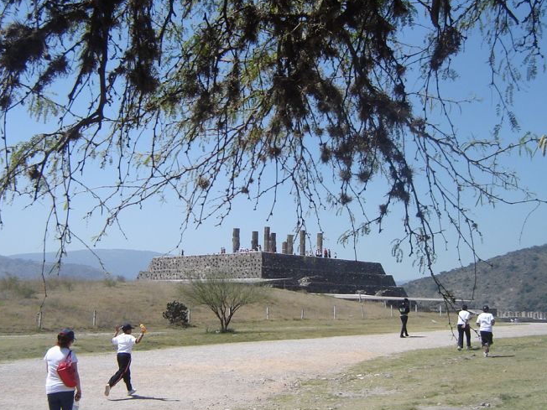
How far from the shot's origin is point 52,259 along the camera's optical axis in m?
3.54

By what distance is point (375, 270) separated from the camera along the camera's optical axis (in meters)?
67.4

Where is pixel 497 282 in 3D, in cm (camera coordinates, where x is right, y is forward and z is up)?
(2572, 7957, -897)

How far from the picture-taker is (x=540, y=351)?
18032mm

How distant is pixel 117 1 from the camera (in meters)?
4.03

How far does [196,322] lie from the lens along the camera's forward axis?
116 ft

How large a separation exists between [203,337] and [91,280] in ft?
79.2

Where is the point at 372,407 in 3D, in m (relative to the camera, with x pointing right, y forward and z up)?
(1.56, 10.85, -3.20)

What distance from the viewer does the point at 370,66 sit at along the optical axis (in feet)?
16.8

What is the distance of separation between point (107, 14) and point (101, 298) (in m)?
36.0

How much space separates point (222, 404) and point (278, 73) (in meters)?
8.56

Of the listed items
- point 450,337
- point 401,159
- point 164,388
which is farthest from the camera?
point 450,337

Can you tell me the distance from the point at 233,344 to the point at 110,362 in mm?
7334

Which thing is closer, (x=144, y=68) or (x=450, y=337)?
(x=144, y=68)

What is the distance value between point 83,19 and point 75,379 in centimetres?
540

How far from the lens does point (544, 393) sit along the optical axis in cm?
1026

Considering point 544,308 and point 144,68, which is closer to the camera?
point 144,68

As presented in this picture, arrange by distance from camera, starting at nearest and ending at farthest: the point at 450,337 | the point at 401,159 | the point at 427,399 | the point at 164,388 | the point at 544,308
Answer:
the point at 401,159 → the point at 427,399 → the point at 164,388 → the point at 450,337 → the point at 544,308

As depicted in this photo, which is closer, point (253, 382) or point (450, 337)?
point (253, 382)

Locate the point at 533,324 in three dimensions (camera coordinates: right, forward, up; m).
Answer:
(14.98, 39.91, -6.90)

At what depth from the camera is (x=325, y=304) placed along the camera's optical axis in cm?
4699

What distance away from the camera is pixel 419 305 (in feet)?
202

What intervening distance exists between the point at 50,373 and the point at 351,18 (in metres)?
5.68
